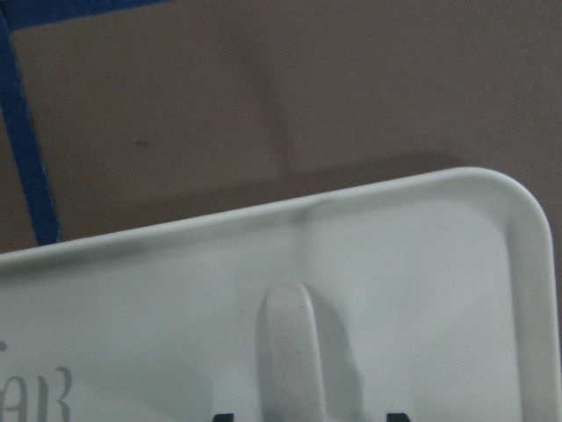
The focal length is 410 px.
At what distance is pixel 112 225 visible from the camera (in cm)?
15.6

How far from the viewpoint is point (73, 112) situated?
0.15m

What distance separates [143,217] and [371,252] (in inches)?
3.53

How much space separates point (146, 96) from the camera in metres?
0.15

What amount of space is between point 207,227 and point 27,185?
0.224ft

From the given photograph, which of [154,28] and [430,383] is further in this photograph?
[430,383]

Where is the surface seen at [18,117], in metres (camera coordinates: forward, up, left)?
(0.148, 0.035, 0.096)

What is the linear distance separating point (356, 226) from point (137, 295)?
0.294 feet

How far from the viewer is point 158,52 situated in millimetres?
148

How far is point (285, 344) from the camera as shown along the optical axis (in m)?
0.16

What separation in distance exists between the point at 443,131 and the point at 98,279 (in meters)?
0.14

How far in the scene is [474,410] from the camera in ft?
0.56

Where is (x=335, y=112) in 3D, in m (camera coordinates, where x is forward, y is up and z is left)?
(0.155, 0.038, -0.021)

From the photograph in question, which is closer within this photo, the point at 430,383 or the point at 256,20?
the point at 256,20

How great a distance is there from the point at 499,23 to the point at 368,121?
61 mm

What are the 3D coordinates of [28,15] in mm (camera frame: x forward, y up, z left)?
(143, 70, 89)

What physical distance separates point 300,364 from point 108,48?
0.14 m

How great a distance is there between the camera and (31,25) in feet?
0.47

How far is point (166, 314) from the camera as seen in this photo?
16.0 centimetres

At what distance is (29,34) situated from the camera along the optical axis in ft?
0.47
